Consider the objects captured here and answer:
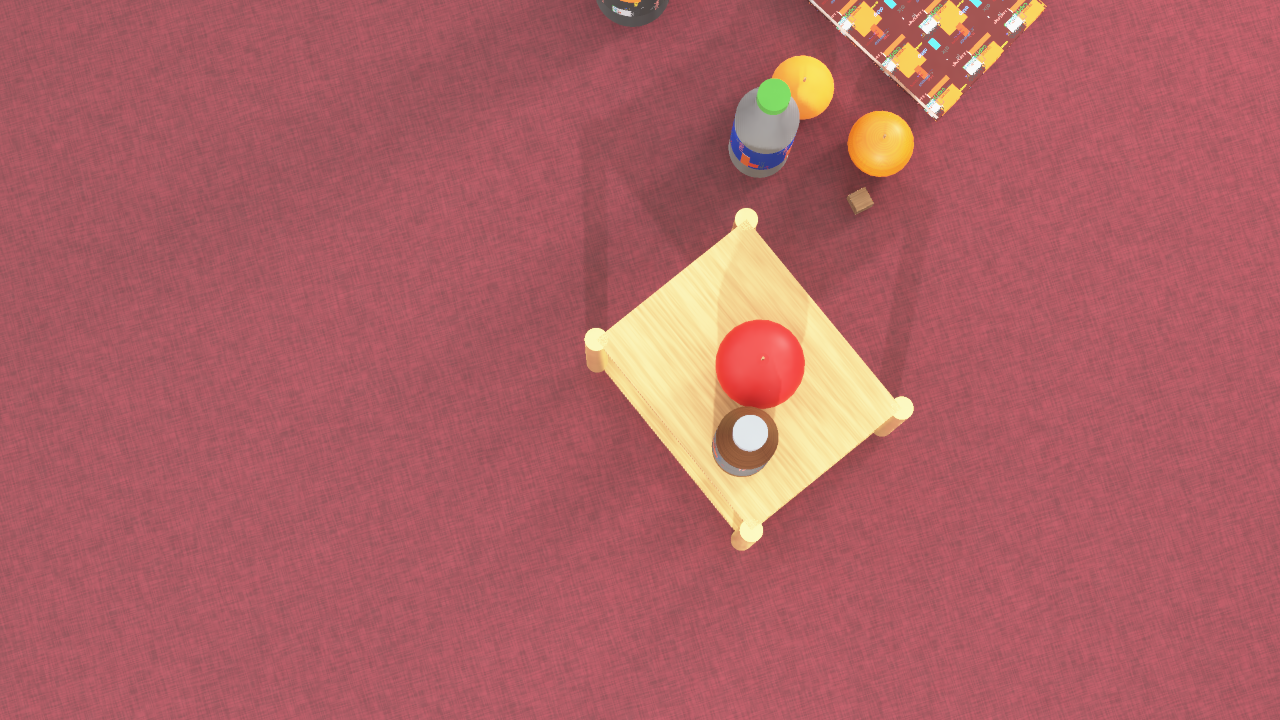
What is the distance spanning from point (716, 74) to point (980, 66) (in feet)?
0.854

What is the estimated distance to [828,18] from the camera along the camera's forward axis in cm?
247.0

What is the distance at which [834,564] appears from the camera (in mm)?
2405

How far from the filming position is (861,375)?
2.259m

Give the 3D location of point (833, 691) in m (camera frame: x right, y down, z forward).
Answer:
(0.186, 0.319, 2.390)

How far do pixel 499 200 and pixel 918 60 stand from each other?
0.435 metres

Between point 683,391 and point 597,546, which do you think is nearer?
point 683,391

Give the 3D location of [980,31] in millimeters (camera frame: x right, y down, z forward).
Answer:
(336, -324, 2453)

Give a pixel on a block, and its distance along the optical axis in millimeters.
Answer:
[860, 201], 2430 millimeters

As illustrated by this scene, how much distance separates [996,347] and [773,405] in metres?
0.325

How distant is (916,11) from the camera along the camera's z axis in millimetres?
2454

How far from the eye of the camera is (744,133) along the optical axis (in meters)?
2.309

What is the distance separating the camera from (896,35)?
245.1 centimetres

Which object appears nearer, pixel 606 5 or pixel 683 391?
pixel 683 391

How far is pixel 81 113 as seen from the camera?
2451 mm

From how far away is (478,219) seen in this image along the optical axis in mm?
2442

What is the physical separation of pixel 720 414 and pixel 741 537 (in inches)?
4.44
